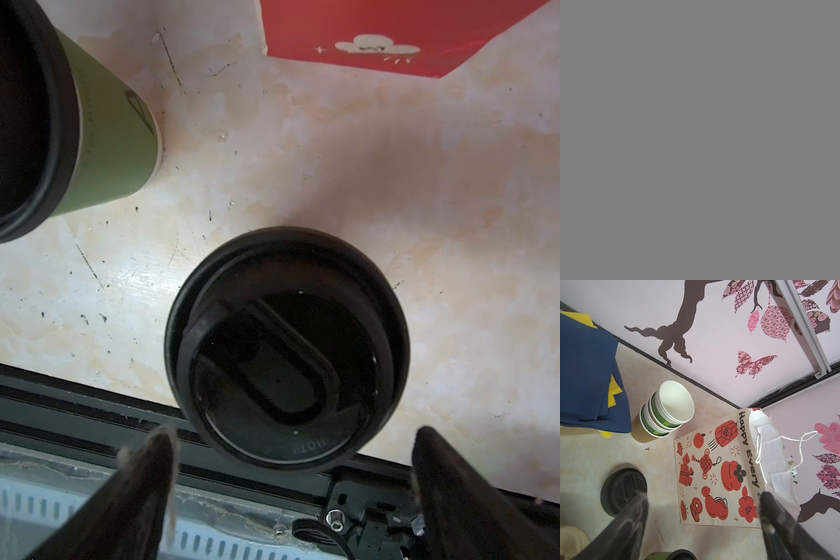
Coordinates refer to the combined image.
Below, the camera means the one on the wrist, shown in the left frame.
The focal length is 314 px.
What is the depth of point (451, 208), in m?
0.208
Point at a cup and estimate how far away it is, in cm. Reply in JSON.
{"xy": [287, 349], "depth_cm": 9.5}
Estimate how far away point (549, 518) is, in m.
0.257
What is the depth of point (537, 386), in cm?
23.5
